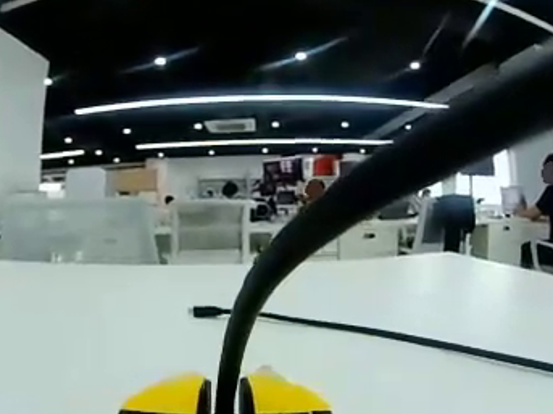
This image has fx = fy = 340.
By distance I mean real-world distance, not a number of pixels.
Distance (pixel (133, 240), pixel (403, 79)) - 5.06 m
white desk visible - Yes
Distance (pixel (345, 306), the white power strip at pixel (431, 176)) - White power strip not visible
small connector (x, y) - (212, 311)
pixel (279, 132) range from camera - 5.49 m
